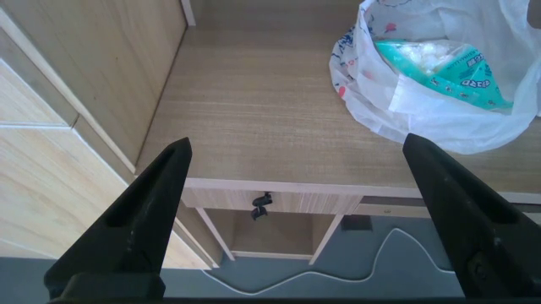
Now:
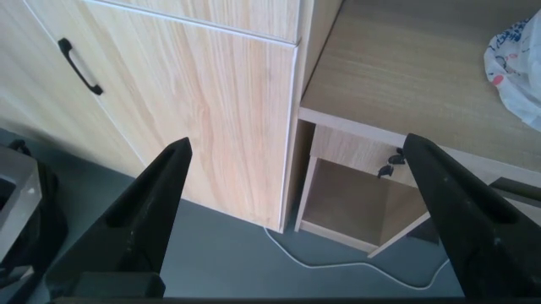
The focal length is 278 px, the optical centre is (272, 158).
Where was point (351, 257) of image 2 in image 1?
[293, 269]
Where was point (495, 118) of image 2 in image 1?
[346, 133]
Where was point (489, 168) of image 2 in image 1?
[349, 191]
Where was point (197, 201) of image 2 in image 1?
hidden
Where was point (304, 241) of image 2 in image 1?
[244, 268]
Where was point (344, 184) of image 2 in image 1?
hidden
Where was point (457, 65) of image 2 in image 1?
[307, 80]
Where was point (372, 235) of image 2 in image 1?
[306, 245]
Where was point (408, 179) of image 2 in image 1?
[289, 209]
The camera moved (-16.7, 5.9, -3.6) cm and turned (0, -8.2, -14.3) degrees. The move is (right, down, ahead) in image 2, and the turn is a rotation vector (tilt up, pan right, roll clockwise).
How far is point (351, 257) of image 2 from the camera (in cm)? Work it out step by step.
Same point in image 1: (293, 269)
Lens distortion: small
With the camera's turn undone = (293, 269) rotated by (0, 8.2, 14.3) degrees = (305, 277)
Disparity in x = 305 - 351 = -46 px
Pixels from centre = 305 - 272 = 33 px
Depth = (focal length * move right - pixels from centre * move ahead) / disparity = (278 * (-16.7) - 33 * (-3.6)) / (-46) = (-4642.6 - (-118.8)) / (-46) = -4523.8 / (-46) = 98.3 cm
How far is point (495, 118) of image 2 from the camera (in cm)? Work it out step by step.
Same point in image 1: (346, 133)
Lens distortion: small
With the camera's turn undone = (346, 133) rotated by (0, 8.2, 14.3) degrees = (394, 157)
Disparity in x = 394 - 495 = -101 px
Pixels from centre = 394 - 272 = 122 px
Depth = (focal length * move right - pixels from centre * move ahead) / disparity = (278 * (-16.7) - 122 * (-3.6)) / (-101) = (-4642.6 - (-439.2)) / (-101) = -4203.4 / (-101) = 41.6 cm
